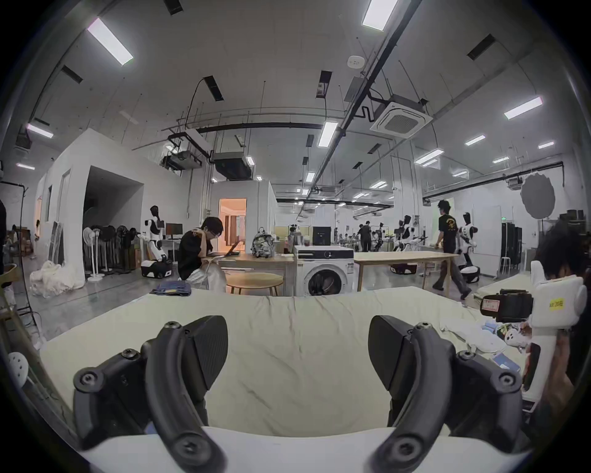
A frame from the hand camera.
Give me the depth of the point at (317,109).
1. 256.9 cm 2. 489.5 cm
2
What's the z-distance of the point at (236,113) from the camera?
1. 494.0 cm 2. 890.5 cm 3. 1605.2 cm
1
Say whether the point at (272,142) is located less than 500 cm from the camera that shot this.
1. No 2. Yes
1
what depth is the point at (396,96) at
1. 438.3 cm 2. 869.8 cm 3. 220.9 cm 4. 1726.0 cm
3
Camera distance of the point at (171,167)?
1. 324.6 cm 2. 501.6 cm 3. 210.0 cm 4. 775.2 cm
2
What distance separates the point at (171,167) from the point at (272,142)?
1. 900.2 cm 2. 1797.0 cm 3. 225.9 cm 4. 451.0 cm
4
